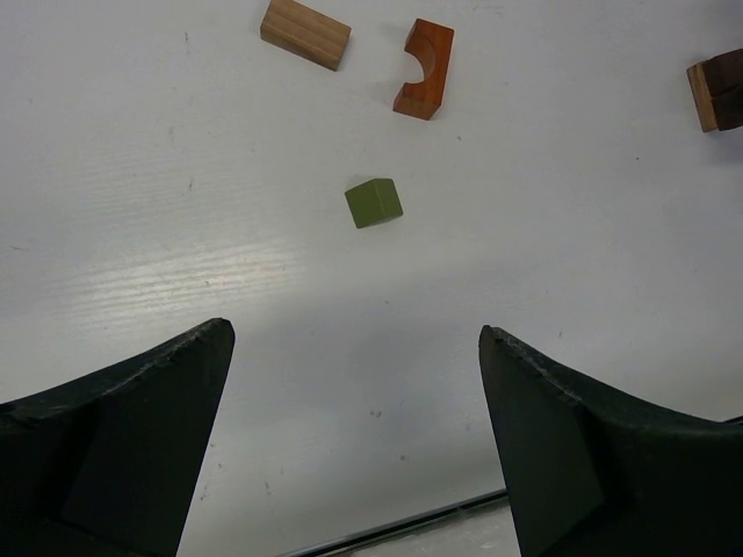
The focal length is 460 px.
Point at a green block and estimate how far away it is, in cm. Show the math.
Location: (373, 202)
Opposite edges: (351, 210), (397, 194)
Span in the image = √((397 - 351)² + (210 - 194)²) = 49 px
Actual span ≈ 3.7 cm
Distance = focal length · actual span / span in the image = 460 · 3.7 / 49 = 34.7 cm
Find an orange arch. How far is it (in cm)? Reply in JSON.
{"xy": [422, 84], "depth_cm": 32.7}
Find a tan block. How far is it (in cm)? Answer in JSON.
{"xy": [303, 33], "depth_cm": 32.4}
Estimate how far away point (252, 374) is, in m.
0.323
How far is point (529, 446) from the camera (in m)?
0.102
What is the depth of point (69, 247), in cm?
30.1
